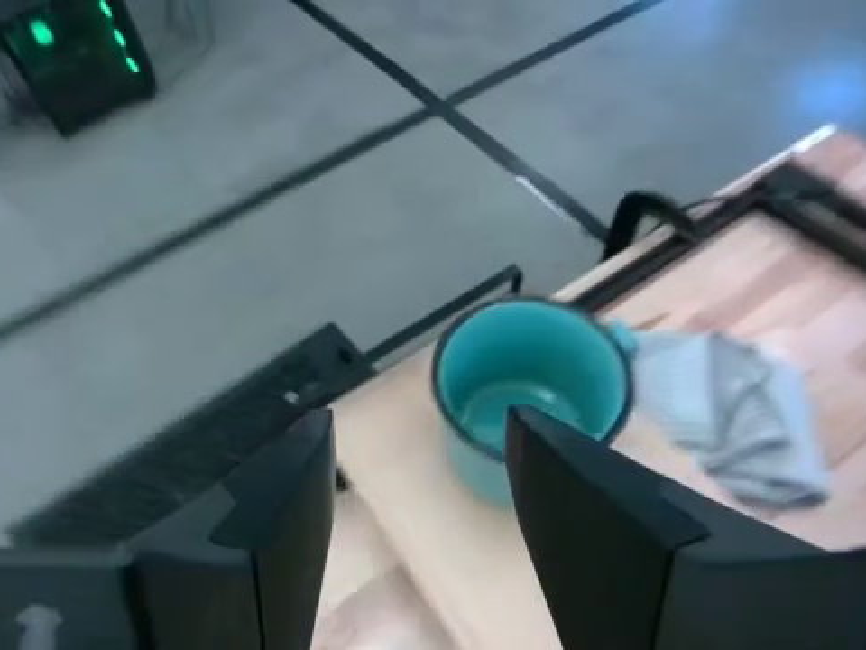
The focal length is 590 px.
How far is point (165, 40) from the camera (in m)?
2.80
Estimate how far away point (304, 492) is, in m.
0.08
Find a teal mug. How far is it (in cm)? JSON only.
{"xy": [527, 354], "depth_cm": 42.4}
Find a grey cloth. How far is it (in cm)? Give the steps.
Position in the image: (724, 398)
Edge pixels: (654, 420), (812, 420)
Size in the image = 812 − 654 = 158 px
Actual size ≈ 14.9 cm
Distance from the camera = focal length × actual size / size in the image = 590 × 14.9 / 158 = 55.6 cm
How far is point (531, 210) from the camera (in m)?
1.89
